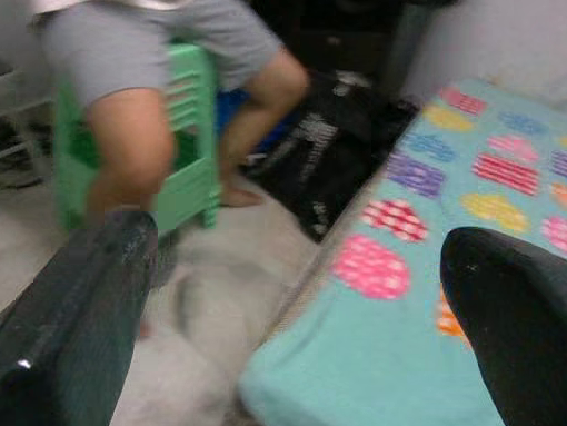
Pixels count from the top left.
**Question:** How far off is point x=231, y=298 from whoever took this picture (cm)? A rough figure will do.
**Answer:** 111 cm

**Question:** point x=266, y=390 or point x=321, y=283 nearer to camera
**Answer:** point x=266, y=390

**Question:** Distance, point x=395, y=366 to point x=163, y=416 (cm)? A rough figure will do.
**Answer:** 53 cm

